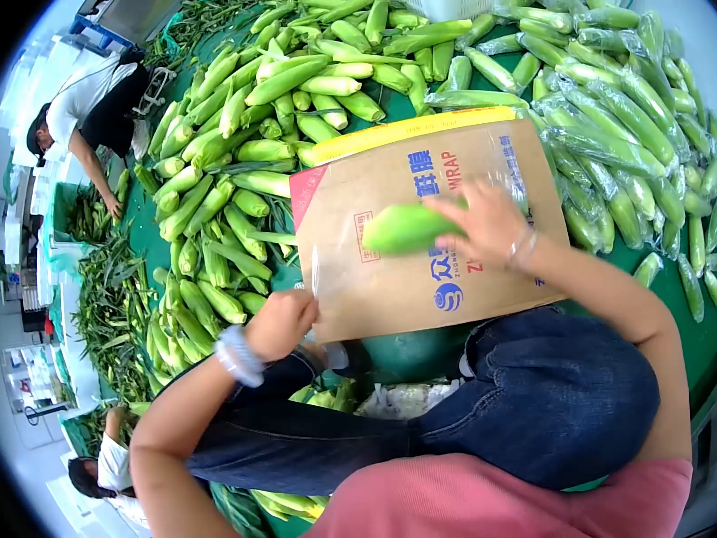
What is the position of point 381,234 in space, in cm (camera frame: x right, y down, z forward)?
(3.0, -4.5, 36.4)

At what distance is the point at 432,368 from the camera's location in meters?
0.596

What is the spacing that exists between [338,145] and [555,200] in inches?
15.90

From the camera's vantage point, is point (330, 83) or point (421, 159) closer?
point (421, 159)

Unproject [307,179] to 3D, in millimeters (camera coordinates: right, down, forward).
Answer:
(-89, -152, 448)

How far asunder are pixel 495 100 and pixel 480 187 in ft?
1.097

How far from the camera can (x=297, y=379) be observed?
0.502 metres

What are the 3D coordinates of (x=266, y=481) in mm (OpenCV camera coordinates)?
(-144, 313, 302)

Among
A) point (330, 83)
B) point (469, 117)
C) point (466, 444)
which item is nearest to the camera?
point (466, 444)

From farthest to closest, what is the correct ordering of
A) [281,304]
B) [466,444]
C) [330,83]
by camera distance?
[330,83], [281,304], [466,444]

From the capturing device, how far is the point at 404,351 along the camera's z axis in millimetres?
602

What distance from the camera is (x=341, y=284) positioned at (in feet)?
1.367

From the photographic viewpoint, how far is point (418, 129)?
459 millimetres

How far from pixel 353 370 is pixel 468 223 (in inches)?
17.68

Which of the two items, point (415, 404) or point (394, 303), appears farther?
point (415, 404)

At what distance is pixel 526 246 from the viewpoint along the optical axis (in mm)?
264

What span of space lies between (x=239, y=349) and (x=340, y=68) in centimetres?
65.3

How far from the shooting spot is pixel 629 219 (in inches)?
13.84

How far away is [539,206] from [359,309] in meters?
0.315

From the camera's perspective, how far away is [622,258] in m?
0.425

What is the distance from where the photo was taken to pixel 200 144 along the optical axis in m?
0.558

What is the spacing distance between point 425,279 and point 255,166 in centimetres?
55.4
